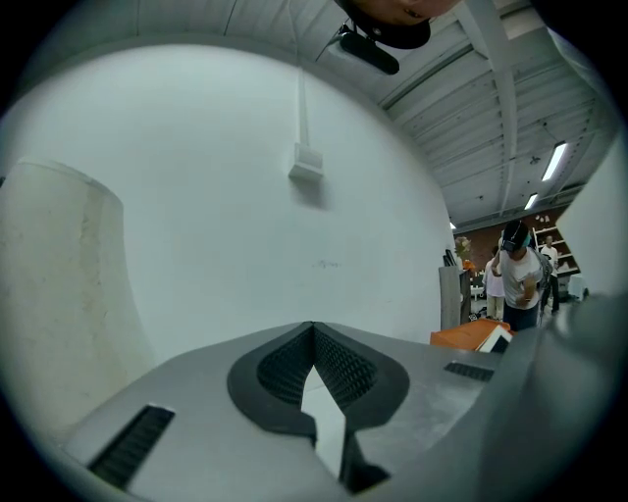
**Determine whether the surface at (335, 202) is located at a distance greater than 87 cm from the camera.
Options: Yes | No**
No

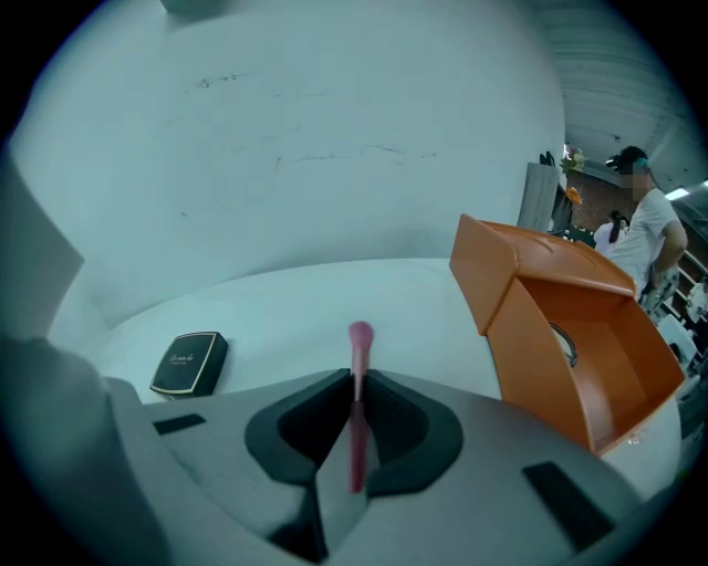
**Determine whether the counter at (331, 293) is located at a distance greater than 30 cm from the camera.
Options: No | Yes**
No

